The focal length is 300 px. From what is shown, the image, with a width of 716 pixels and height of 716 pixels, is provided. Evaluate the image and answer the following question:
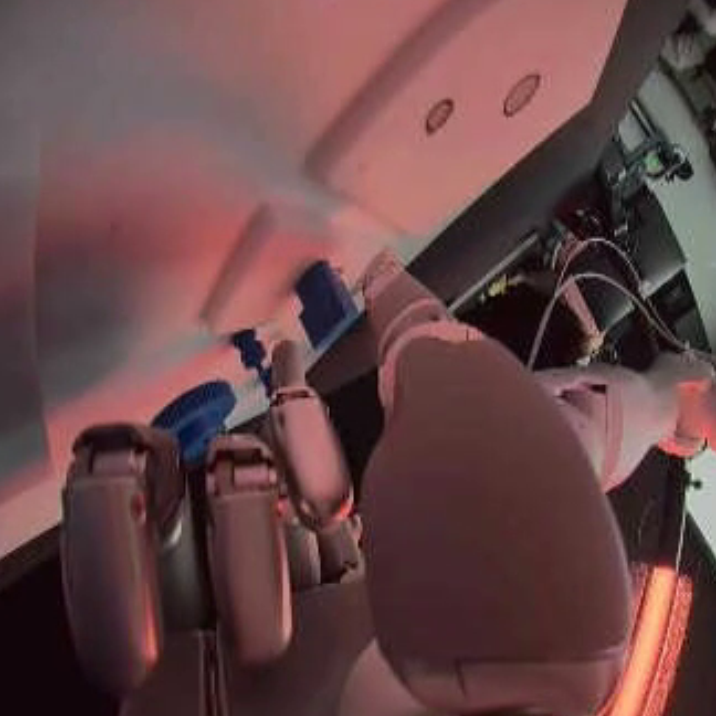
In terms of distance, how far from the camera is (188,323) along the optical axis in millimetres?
110

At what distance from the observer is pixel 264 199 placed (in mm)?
88

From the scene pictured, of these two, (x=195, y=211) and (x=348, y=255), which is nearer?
(x=195, y=211)

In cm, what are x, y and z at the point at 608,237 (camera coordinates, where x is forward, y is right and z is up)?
(41.6, 45.0, 19.2)

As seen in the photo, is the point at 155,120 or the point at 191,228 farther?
the point at 191,228

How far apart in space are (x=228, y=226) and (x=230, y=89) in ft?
0.13

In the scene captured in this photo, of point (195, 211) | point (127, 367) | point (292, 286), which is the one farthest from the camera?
point (292, 286)

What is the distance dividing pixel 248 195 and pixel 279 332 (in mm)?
101

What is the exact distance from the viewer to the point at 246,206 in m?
0.09

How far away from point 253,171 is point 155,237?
0.101 ft

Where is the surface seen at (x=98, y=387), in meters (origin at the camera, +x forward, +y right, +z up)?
(0.091, -0.101, -0.006)

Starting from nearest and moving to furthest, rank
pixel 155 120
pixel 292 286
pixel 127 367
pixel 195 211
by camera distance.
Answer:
pixel 155 120 < pixel 195 211 < pixel 127 367 < pixel 292 286

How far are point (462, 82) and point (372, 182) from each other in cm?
4.4

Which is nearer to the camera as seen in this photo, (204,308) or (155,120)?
(155,120)

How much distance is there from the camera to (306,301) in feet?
0.44

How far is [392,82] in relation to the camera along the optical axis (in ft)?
0.24

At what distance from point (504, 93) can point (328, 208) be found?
0.274 ft

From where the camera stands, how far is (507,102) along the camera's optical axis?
0.10 meters

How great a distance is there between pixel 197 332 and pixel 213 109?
83mm

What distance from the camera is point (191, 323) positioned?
111 millimetres

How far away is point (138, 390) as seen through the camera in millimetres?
115

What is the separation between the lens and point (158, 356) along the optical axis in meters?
0.11

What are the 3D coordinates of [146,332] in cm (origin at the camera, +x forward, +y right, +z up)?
(9.4, -7.7, 0.9)
